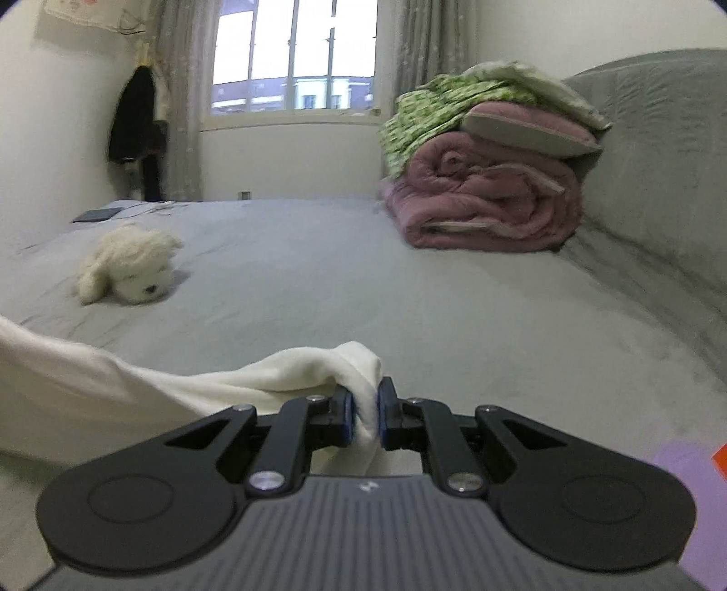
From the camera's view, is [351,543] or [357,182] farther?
[357,182]

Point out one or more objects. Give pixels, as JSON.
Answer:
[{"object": "cream garment", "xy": [282, 375]}]

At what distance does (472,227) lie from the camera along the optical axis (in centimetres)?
78.6

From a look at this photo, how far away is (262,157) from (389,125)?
155.7cm

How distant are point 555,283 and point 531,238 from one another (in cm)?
23.1

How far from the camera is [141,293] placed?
47.3 centimetres

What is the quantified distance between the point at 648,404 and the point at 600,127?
80.9 centimetres

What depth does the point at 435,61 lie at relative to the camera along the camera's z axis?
184.2 cm

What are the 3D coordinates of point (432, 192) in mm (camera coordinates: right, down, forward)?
(161, -273, 809)

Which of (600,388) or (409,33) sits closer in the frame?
(600,388)

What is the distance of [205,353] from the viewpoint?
0.37 meters

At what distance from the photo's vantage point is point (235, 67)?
80.79 inches

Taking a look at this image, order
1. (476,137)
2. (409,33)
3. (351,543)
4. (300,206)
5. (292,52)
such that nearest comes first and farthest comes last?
(351,543), (476,137), (300,206), (409,33), (292,52)

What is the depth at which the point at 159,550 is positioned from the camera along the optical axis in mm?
32

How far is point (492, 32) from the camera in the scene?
1618 mm

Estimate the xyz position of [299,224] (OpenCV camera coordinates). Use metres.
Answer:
(-0.204, -0.225, 0.965)

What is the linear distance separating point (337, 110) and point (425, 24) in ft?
3.06

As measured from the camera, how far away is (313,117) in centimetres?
217.2
